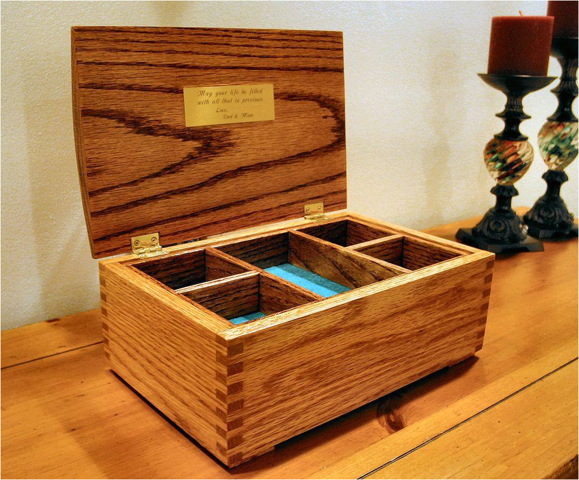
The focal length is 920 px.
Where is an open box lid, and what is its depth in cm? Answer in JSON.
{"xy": [206, 156], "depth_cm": 87.3}
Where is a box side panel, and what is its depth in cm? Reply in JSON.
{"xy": [355, 354], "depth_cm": 77.4}
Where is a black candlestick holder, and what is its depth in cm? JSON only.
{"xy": [506, 170], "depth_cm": 115.5}
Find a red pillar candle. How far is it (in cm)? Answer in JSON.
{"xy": [520, 45], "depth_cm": 107.4}
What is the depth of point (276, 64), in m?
0.90
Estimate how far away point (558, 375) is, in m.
0.87
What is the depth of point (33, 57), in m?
0.87
